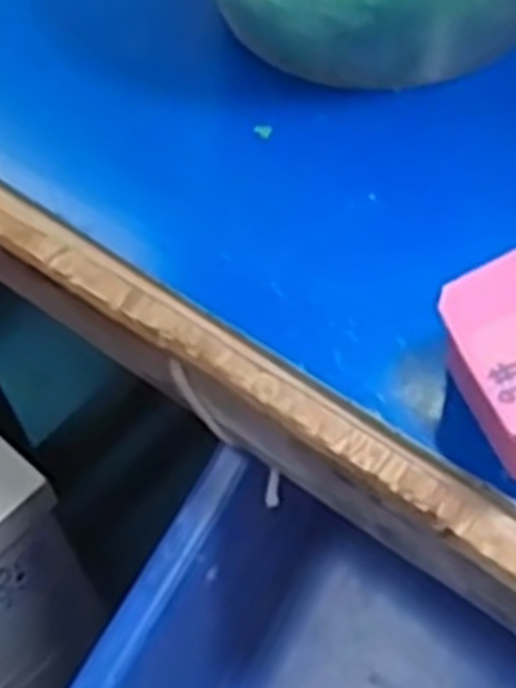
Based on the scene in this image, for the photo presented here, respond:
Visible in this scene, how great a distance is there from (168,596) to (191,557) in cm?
1.3

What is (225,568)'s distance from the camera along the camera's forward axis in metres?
0.346

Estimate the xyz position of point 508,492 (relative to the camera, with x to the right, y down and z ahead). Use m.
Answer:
(0.057, 0.034, 0.244)

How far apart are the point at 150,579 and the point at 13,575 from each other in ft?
0.544

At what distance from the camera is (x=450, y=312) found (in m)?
0.242

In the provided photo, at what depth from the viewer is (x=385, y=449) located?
0.259 meters

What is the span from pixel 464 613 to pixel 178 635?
99mm

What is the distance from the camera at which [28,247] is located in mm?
313

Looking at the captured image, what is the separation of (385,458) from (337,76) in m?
0.131

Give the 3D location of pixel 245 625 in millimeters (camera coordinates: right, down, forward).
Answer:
(-4, 96, 374)

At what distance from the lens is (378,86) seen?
32.9 cm

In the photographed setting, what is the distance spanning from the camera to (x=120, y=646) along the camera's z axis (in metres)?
0.319

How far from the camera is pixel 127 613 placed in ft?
1.054

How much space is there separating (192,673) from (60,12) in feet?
0.772

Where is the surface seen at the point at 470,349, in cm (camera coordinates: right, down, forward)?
(4.7, 0.1, 23.6)

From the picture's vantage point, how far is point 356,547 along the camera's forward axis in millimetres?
379

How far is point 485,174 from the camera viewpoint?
324 millimetres

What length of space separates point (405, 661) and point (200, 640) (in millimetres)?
71
